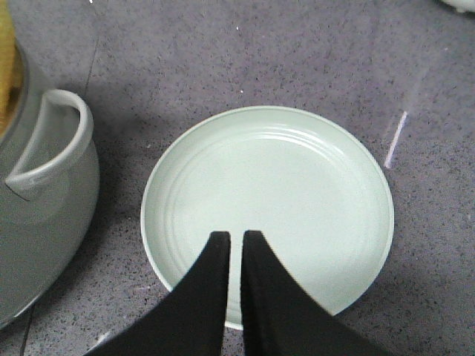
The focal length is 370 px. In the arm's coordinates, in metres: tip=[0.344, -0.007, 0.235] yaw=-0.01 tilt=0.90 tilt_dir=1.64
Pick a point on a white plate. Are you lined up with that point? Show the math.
White plate: pixel (280, 172)
Spot straight below the gripper: (251, 330)
Error right in the image ≈ 0.028 m
Error up in the image ≈ 0.131 m
Image right, in the arm's axes = (cos(yaw), sin(yaw)) = (cos(-0.01), sin(-0.01)) = (1.000, -0.010)
Image up, in the arm's axes = (-sin(yaw), cos(yaw)) = (0.010, 1.000)
Move = error right × image right + error up × image up = 0.028 × (1.000, -0.010) + 0.131 × (0.010, 1.000) = (0.029, 0.131) m
Goal = tip + move = (0.344, -0.007) + (0.029, 0.131) = (0.373, 0.124) m
Distance to move = √(0.029² + 0.131²) = 0.134 m
Lined up (within 0.02 m)? 0.134 ≥ 0.02, so no
